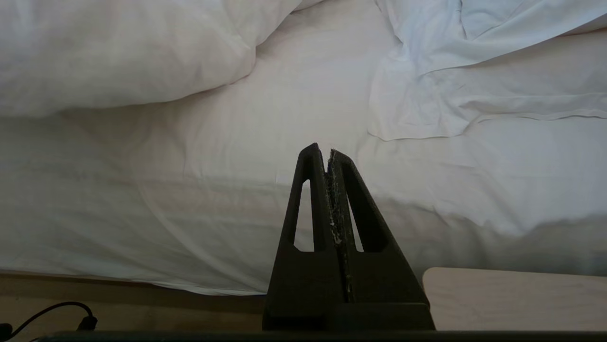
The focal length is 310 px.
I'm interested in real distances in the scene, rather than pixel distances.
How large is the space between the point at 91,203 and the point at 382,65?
1.484 ft

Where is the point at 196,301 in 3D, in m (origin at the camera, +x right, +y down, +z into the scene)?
(-0.267, 0.326, 0.768)

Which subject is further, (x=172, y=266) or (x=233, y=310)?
(x=233, y=310)

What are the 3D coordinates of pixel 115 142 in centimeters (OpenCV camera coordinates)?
(-23.1, -3.6, 37.8)

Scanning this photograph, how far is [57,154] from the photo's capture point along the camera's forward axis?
14.72 inches

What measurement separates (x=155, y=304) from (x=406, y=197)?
707mm

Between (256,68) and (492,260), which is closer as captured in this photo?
(492,260)

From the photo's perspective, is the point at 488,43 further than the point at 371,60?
No

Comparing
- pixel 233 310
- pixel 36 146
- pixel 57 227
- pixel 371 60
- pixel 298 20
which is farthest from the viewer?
pixel 233 310

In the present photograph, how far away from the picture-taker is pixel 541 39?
33.0cm

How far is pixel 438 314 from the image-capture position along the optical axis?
0.290 meters

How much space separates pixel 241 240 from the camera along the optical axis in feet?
1.270

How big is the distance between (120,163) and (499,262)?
457 mm

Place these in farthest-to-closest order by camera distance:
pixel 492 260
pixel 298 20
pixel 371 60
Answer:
pixel 298 20, pixel 371 60, pixel 492 260

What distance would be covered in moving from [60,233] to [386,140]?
0.453 metres

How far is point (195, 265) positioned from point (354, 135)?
284 millimetres

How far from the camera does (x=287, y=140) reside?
1.198ft

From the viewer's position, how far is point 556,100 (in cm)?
36.4

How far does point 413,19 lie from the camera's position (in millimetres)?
505

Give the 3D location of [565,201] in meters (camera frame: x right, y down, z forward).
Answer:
(0.279, 0.032, 0.321)

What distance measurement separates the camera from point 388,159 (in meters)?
0.352

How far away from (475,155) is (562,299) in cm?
16.3

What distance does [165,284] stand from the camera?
488 millimetres
